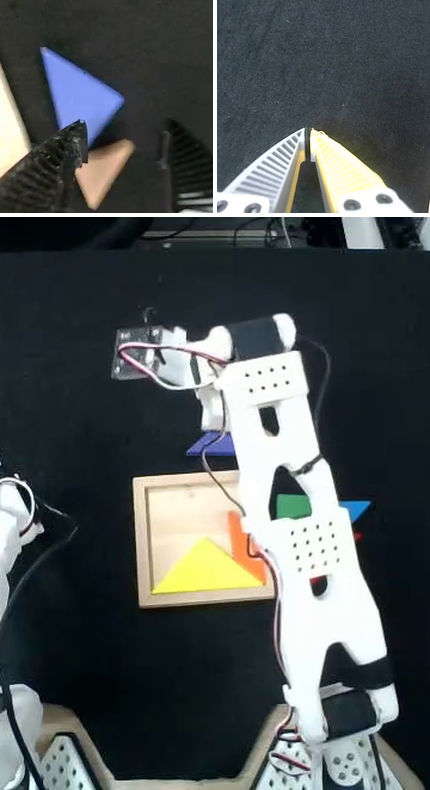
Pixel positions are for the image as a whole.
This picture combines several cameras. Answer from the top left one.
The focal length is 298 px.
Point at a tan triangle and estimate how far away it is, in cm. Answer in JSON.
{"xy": [102, 168], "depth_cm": 17.2}
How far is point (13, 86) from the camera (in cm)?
15.3
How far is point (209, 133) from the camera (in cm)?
19.5
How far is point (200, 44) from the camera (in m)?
0.17
